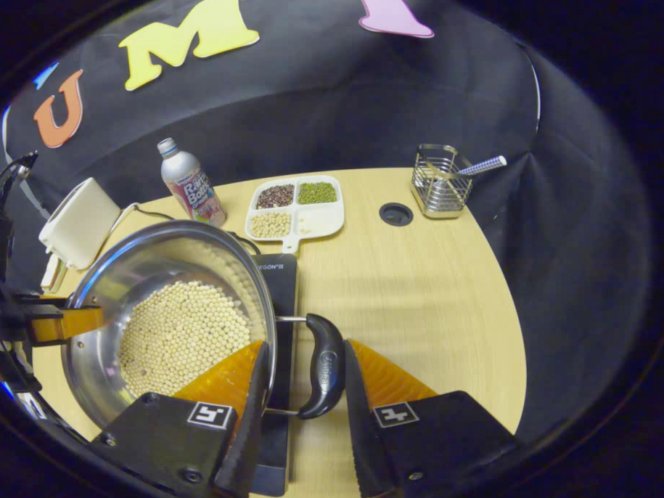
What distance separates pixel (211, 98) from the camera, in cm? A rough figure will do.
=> 36 centimeters.
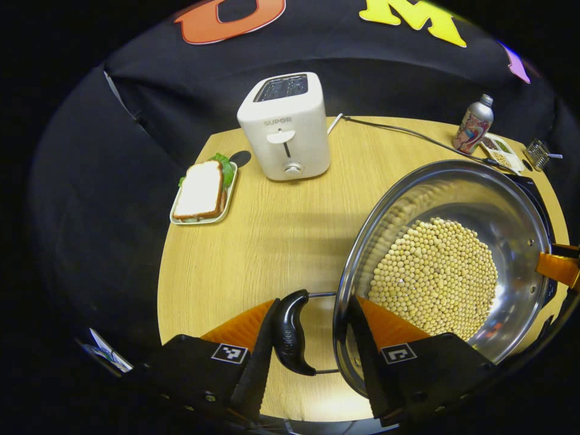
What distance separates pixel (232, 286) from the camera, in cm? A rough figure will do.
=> 24 centimeters.
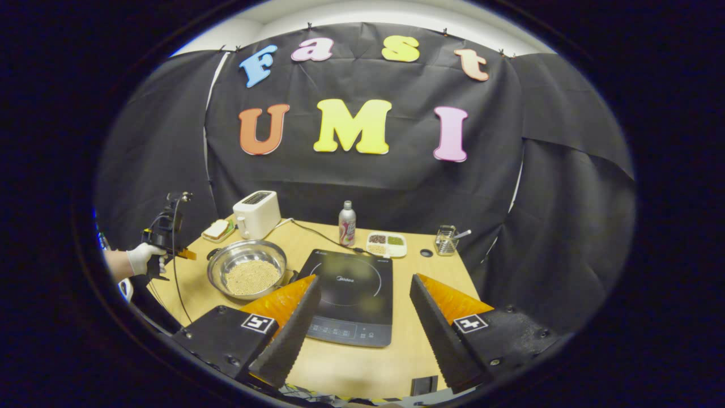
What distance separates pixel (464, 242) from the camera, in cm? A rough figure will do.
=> 90 centimeters.
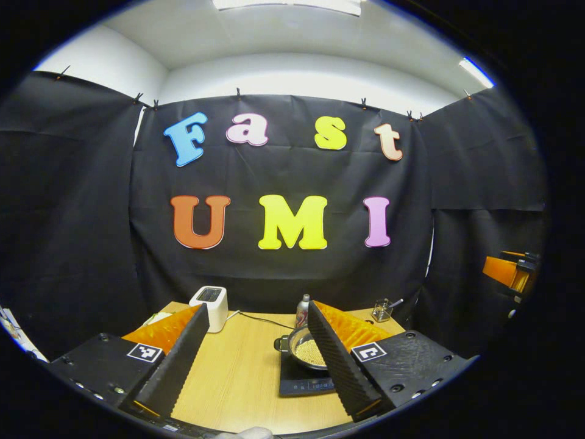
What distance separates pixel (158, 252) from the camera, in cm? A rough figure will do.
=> 81 centimeters.
